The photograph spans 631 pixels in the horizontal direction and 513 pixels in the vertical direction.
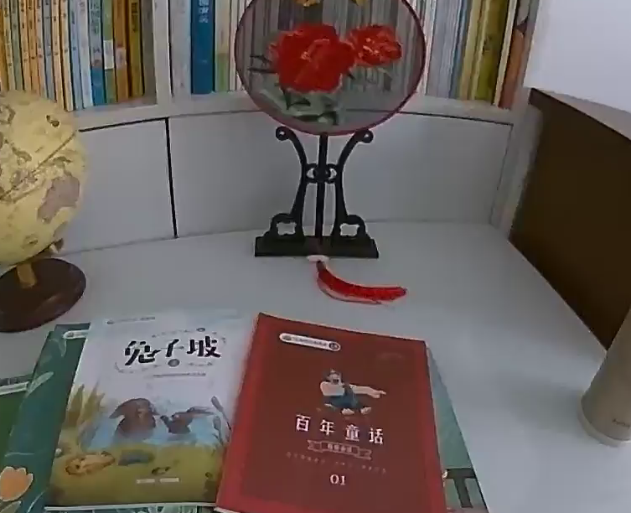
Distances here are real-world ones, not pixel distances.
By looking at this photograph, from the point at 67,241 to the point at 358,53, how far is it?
43.9 centimetres

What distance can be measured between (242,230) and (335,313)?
0.22 meters

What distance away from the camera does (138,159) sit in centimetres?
63.2

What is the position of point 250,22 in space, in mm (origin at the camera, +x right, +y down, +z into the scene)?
(-68, -266, 530)

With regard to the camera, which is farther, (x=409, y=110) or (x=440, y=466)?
(x=409, y=110)

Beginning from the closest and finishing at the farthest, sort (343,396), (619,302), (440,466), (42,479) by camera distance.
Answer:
(42,479) < (440,466) < (343,396) < (619,302)

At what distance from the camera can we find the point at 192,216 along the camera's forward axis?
2.273ft

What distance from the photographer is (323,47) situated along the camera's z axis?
1.793ft

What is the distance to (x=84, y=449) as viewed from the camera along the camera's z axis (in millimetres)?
337

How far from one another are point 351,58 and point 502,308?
0.34m

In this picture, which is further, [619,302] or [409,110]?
[409,110]

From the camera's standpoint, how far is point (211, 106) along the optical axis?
62.5 centimetres

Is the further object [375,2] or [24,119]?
[375,2]

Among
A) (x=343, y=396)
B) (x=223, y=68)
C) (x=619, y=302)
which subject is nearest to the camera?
(x=343, y=396)

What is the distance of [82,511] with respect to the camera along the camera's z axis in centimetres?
29.3

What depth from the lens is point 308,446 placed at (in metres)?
0.36

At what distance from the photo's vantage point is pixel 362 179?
724 mm

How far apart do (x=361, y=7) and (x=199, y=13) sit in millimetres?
205

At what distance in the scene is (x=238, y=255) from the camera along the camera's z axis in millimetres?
661

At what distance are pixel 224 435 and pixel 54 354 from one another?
7.89 inches

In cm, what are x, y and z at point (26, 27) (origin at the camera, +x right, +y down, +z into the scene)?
(-34.8, -32.0, 53.7)

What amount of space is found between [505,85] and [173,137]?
47.2cm

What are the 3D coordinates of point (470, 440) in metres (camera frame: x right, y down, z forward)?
(0.137, 0.155, 0.413)
